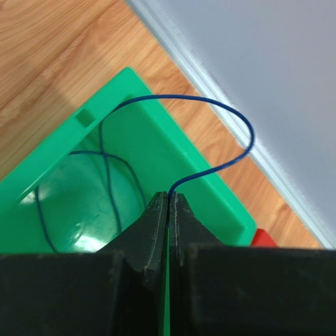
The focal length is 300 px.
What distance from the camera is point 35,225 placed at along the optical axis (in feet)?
0.605

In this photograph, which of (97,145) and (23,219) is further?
(97,145)

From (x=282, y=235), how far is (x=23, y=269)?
31.8 cm

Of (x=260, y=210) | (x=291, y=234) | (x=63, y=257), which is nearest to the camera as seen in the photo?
(x=63, y=257)

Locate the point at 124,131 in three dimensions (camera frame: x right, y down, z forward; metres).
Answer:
(-0.026, -0.021, 0.176)

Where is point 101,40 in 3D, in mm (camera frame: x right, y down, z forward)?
(-49, -94, 222)

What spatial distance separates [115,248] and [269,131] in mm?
313

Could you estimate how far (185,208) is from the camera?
4.78 inches

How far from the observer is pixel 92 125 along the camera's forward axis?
0.424 ft

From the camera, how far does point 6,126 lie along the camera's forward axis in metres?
0.183

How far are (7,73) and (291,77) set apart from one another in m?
0.242

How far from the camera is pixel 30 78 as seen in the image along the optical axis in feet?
0.631

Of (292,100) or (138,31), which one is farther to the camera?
(292,100)

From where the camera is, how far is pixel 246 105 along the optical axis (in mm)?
346

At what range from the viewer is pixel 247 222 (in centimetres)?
17.6

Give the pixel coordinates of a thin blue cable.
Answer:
(226, 106)

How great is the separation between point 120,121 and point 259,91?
8.01 inches

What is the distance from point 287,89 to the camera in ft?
0.981
